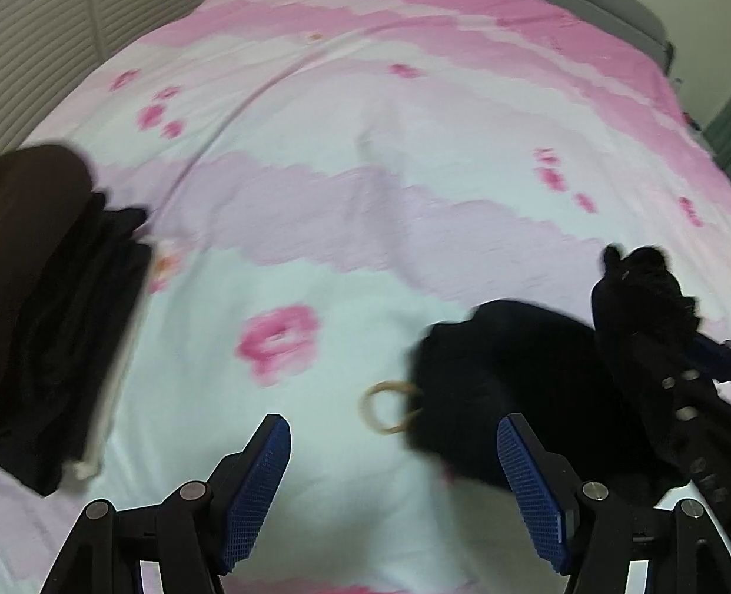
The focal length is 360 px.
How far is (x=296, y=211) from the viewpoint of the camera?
358mm

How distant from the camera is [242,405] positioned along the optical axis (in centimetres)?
25.4

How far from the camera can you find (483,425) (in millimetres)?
238

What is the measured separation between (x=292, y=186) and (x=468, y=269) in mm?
201

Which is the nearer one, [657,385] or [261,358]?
[657,385]

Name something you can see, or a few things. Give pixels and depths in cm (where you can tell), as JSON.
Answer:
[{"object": "black pants", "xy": [491, 386], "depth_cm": 24.6}, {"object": "tan ring", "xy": [386, 407]}, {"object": "bedspread", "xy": [338, 174], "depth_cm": 37.9}]

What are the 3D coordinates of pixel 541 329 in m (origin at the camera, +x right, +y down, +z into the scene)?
(0.130, 0.023, 0.245)

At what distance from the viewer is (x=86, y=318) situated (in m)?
0.23

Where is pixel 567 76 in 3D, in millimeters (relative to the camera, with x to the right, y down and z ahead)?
(452, -527, 634)

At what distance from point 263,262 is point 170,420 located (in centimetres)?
16.2

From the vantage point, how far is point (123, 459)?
24.5 cm

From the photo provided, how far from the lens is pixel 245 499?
75 millimetres

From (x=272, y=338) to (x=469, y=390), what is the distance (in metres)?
0.16

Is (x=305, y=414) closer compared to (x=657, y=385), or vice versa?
(x=657, y=385)

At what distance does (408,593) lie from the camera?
0.21 metres

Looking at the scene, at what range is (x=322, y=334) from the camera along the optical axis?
28.9 cm

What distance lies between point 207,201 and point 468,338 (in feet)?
0.99

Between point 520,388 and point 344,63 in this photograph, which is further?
point 344,63
